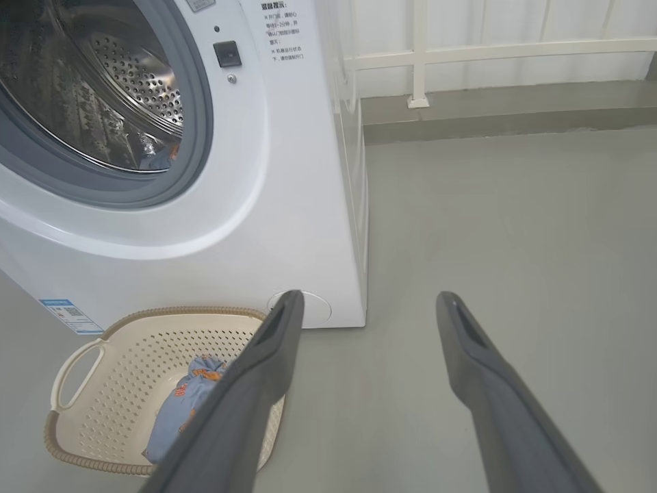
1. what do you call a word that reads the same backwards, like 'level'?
A palindrome
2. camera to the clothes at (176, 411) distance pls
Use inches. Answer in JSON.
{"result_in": 19.0}
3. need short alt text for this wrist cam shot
Gripper near laundry basket and open washer
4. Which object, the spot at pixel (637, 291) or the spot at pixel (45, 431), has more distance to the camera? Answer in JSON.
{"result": "spot at pixel (637, 291)"}
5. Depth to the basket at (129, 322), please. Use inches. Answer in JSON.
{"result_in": 20.6}
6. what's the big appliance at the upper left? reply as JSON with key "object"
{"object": "washing machine"}
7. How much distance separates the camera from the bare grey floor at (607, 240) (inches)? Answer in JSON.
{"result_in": 23.6}
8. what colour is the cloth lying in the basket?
Blue-grey with orange patches
